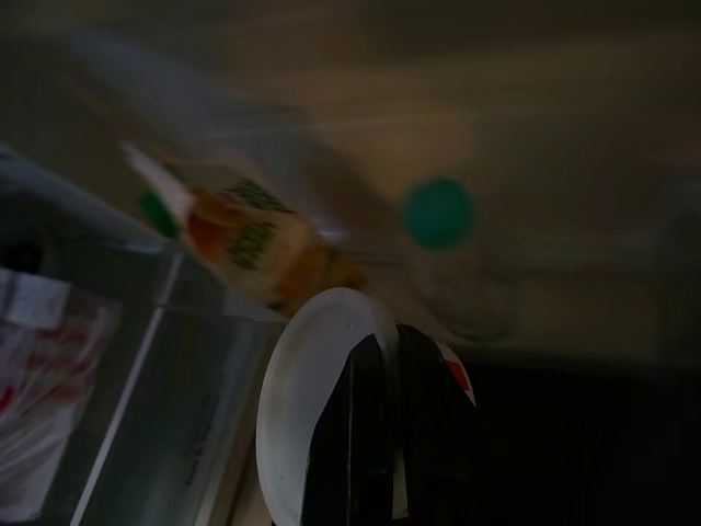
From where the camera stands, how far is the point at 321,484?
65 millimetres

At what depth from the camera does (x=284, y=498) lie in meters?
0.133

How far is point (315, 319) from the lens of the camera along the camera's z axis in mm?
149

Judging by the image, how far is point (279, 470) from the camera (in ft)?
0.457

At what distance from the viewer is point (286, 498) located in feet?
0.432

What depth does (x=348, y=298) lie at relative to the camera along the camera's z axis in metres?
0.127

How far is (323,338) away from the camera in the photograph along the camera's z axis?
14.6 centimetres

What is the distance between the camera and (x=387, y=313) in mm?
107

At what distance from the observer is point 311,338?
15.1cm
